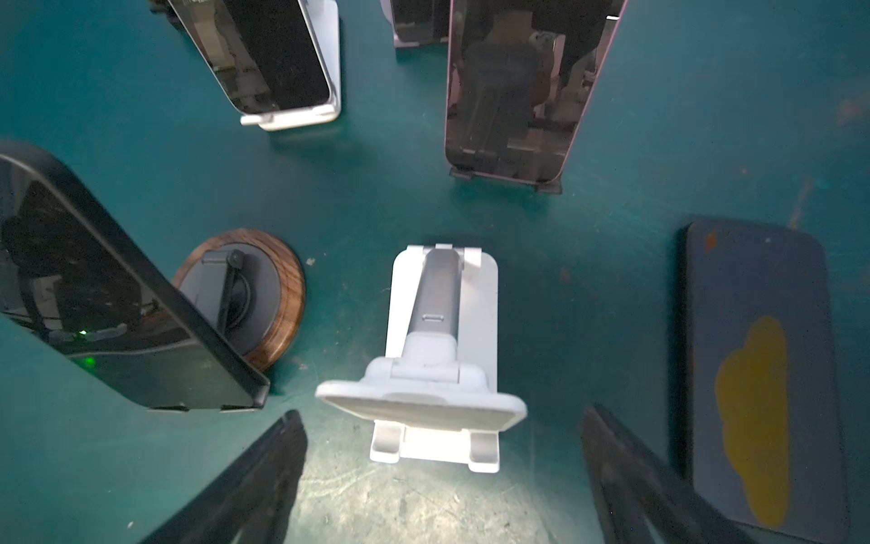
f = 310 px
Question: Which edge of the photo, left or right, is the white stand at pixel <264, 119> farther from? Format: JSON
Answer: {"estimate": "right"}

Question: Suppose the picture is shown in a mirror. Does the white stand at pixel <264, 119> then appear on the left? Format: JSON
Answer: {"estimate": "no"}

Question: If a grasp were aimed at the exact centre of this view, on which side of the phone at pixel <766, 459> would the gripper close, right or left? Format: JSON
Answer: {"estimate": "left"}

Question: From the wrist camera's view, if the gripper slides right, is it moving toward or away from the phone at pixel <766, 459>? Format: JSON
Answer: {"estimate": "toward"}

